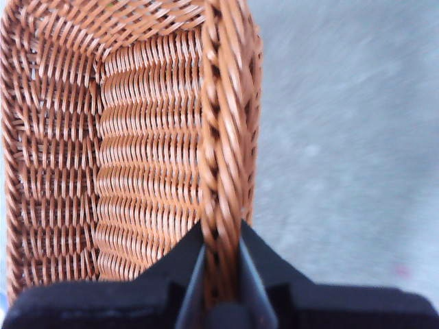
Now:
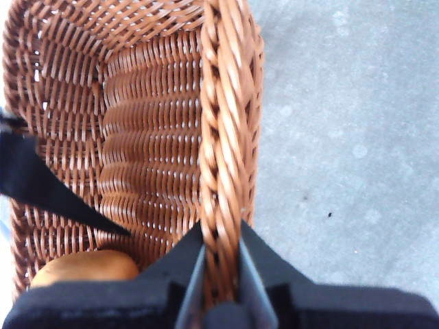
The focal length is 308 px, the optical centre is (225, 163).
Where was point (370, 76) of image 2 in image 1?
hidden
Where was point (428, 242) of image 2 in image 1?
[309, 199]
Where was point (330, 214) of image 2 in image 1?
hidden
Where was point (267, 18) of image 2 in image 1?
hidden
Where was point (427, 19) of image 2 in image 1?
[290, 24]
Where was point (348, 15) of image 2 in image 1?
hidden
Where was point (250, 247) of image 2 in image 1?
on the gripper
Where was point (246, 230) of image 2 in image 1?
on the gripper
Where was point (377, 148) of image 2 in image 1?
[265, 130]
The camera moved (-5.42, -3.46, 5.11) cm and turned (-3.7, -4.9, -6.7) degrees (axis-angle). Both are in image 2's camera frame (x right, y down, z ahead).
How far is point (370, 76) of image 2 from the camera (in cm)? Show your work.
Match in image 1: hidden, so can't triangulate
Depth ≈ 26.7 cm
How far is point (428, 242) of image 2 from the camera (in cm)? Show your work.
Match in image 1: (309, 199)
Lens distortion: small
Without the rotation = (309, 199) rotated by (3.7, 4.9, 6.7) degrees = (334, 191)
Shift in x = 334 - 428 = -94 px
Pixels from centre = 334 - 225 = 109 px
Depth = (focal length * move right - pixels from centre * move ahead) / shift = (308 * (-5.42) - 109 * 5.11) / (-94) = (-1669.36 - 556.99) / (-94) = -2226.35 / (-94) = 23.7 cm
